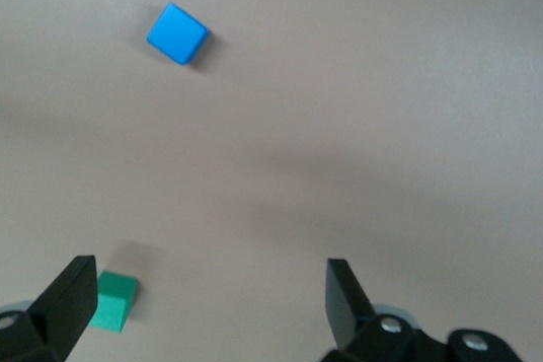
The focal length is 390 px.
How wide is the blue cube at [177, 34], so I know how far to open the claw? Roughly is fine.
5 cm
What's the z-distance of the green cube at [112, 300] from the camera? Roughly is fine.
49 cm
